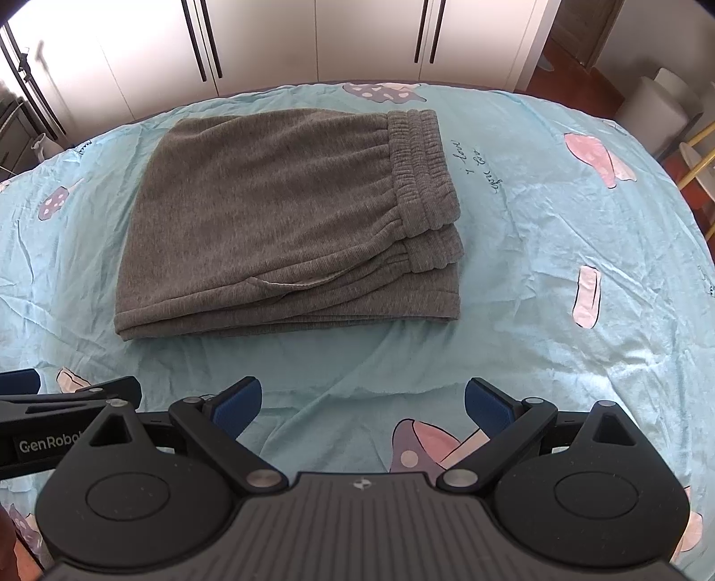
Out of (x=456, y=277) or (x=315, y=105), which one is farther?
(x=315, y=105)

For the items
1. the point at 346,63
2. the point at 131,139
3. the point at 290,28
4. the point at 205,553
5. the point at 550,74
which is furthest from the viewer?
the point at 550,74

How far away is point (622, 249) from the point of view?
13.51 inches

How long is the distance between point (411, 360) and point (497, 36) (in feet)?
4.40

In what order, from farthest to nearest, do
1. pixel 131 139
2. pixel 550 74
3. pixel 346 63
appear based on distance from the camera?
pixel 550 74
pixel 346 63
pixel 131 139

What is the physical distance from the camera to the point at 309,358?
0.29 m

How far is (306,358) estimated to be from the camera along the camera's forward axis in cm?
29.5

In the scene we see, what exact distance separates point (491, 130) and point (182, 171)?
1.404 ft

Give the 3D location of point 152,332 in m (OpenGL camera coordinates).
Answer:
(-0.198, -0.028, -0.273)

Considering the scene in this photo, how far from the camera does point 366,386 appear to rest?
0.28m

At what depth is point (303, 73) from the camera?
3.444ft

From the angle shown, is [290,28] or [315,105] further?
[290,28]

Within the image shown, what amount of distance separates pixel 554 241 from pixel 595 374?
6.39 inches

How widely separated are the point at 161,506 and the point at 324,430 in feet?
0.78

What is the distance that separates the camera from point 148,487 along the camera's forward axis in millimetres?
46

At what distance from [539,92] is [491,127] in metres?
1.53

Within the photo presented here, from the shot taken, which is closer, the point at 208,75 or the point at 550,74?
the point at 208,75

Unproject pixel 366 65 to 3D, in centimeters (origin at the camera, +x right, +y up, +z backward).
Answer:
(2.3, 91.2, -105.3)

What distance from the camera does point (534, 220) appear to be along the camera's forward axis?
354mm

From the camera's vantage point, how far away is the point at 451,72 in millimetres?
1096

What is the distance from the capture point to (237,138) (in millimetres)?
316

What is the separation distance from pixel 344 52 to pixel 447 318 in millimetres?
1169

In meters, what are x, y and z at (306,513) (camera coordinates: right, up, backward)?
(-0.009, -0.035, -0.047)
